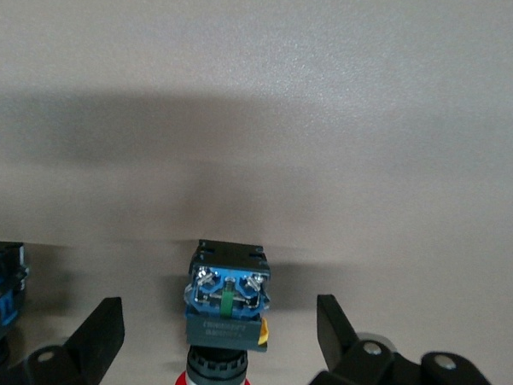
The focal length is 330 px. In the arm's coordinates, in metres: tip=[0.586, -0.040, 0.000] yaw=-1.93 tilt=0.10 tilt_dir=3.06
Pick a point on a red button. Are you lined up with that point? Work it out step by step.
Red button: pixel (227, 295)
Where the gripper would land: (220, 301)
Offset right in the image ~ 0.004 m
Offset up in the image ~ 0.015 m
Image right, in the arm's axes = (cos(yaw), sin(yaw)) = (cos(-1.93), sin(-1.93)) = (-0.352, -0.936)
Image up, in the arm's axes = (-sin(yaw), cos(yaw)) = (0.936, -0.352)
Move = offset right * image right + offset up * image up = 0.004 * (-0.352, -0.936) + 0.015 * (0.936, -0.352) = (0.013, -0.009) m
Goal = tip + move = (0.586, -0.040) + (0.013, -0.009) = (0.599, -0.049) m
Length of the move = sqrt(0.013**2 + (-0.009)**2) = 0.016 m
Lined up (within 0.02 m)? 0.016 < 0.02, so yes
